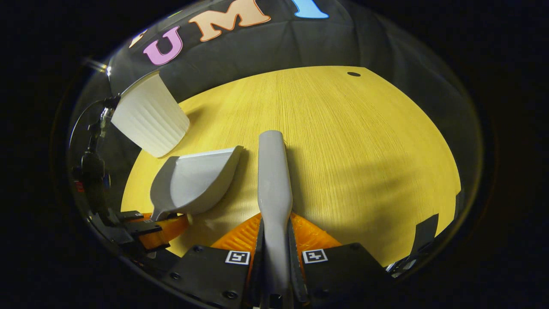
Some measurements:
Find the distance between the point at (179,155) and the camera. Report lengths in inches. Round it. Its depth is about 11 inches.
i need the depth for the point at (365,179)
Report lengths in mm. 149 millimetres or so.
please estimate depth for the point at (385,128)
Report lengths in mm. Approximately 179 millimetres.
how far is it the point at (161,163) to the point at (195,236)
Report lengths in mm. 241 millimetres
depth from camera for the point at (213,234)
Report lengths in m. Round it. The point at (213,234) sits about 0.16 metres away.
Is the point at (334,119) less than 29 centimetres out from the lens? Yes
